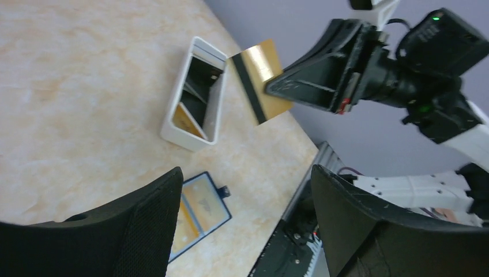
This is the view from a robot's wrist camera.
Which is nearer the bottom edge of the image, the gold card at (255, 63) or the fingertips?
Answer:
The fingertips.
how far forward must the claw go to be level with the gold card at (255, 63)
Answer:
About 14.6 centimeters.
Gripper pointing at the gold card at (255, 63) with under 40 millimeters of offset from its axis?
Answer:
yes
